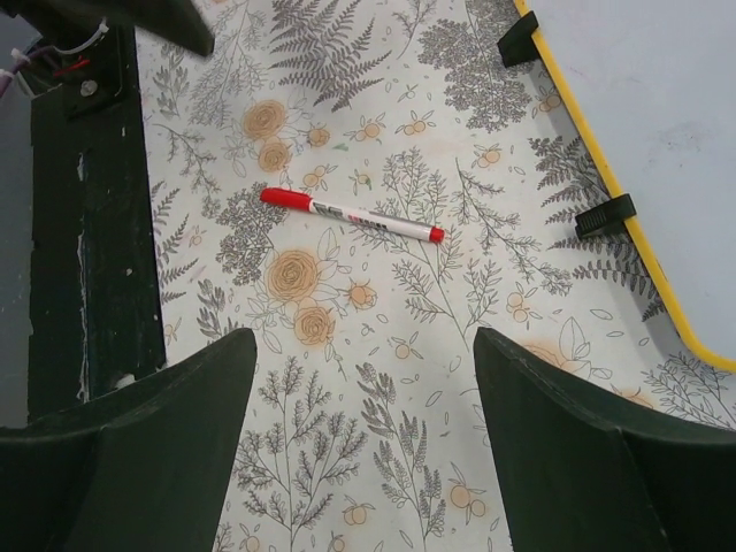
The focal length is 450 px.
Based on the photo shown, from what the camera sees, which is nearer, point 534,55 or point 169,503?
point 169,503

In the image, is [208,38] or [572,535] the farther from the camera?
[208,38]

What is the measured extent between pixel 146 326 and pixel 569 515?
0.336 metres

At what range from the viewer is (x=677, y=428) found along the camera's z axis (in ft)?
0.251

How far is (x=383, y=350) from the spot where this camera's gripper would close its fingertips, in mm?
145

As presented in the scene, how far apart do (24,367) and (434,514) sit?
0.338 m

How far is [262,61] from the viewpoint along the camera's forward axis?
1.324ft

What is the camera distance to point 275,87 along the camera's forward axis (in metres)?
0.389

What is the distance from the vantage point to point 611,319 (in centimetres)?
26.3

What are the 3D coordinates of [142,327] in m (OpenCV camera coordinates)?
(-0.174, 0.036, 0.346)

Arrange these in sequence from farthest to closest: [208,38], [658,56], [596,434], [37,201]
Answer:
[37,201]
[658,56]
[208,38]
[596,434]

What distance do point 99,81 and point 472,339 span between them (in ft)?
1.442

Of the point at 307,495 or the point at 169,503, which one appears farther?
the point at 307,495

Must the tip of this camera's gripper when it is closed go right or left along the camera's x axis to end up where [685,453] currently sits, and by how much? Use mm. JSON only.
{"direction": "right", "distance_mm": 38}

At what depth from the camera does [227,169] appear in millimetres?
373

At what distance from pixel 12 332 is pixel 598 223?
17.85 inches

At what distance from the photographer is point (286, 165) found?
14.13 inches

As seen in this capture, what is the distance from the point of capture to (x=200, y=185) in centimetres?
37.4

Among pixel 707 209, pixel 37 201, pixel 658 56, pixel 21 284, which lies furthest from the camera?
pixel 37 201

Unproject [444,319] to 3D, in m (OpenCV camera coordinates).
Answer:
(0.048, 0.024, 0.288)

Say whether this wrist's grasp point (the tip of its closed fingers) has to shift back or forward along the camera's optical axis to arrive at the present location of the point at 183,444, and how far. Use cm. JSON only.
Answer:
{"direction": "back", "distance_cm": 5.6}

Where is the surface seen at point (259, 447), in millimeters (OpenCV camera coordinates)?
(-71, 108, 291)

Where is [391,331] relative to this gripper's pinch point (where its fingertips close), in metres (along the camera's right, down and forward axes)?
(0.016, 0.014, 0.144)

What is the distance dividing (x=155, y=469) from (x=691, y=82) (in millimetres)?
293

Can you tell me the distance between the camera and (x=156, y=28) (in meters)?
0.181

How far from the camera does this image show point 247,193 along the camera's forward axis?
35.9cm

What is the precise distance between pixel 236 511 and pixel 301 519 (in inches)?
1.74
